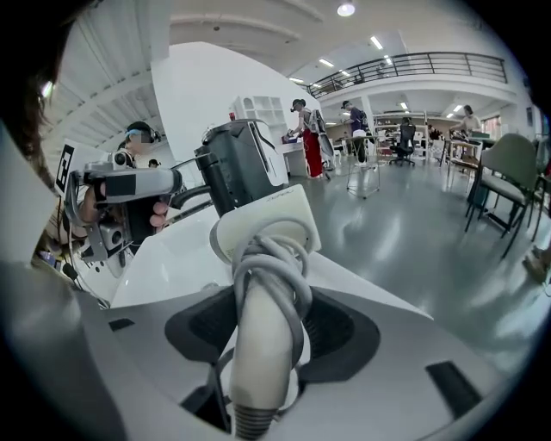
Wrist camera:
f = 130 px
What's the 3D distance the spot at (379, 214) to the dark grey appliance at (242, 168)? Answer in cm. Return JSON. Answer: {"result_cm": 135.6}
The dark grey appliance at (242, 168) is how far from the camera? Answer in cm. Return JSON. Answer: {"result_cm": 119.7}
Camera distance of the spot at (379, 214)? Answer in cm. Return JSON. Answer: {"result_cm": 97.6}
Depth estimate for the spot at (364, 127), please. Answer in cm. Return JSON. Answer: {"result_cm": 214.0}
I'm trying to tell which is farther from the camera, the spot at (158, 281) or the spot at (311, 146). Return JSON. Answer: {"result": "spot at (311, 146)"}
